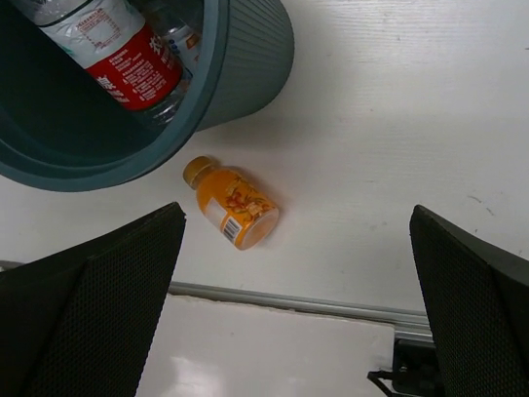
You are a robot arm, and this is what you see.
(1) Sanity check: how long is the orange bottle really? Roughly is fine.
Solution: 13 cm
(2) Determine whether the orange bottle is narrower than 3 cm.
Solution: no
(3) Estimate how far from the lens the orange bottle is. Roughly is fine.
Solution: 41 cm
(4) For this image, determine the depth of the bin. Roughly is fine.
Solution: 29 cm
